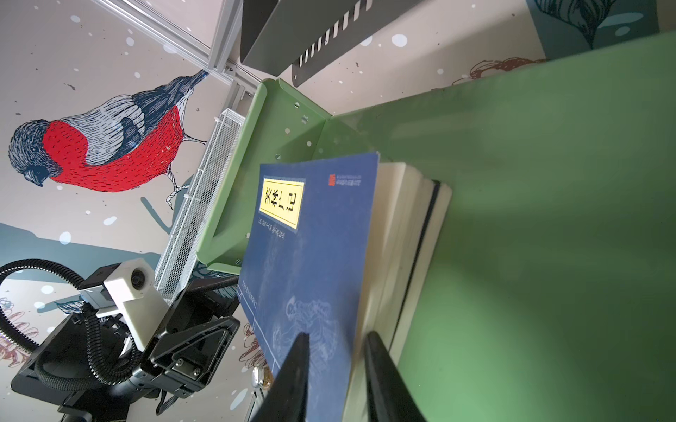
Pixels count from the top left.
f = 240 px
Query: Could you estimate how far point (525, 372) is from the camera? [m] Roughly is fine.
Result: Roughly 0.09 meters.
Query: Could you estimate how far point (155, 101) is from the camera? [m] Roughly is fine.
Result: Roughly 0.54 meters.
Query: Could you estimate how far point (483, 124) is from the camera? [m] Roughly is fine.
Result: Roughly 0.13 meters.
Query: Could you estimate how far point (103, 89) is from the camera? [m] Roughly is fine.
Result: Roughly 0.49 meters.
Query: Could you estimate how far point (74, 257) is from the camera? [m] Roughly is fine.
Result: Roughly 0.50 meters.
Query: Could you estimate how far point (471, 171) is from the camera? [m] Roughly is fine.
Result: Roughly 0.13 meters.
